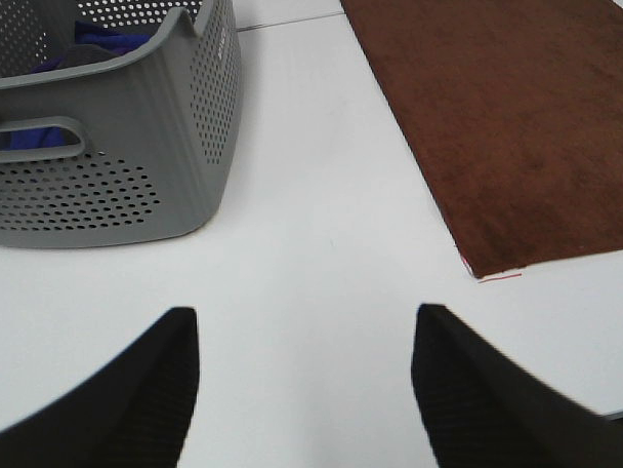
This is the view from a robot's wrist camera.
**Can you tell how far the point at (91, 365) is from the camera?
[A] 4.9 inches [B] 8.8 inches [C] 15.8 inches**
C

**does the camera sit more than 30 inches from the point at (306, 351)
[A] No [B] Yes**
A

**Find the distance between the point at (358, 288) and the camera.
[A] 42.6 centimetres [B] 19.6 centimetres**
A

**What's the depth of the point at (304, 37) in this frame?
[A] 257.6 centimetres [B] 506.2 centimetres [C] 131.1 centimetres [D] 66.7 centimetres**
D

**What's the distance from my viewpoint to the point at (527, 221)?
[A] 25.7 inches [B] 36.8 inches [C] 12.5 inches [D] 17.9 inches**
D

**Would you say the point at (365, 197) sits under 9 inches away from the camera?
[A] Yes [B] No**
B

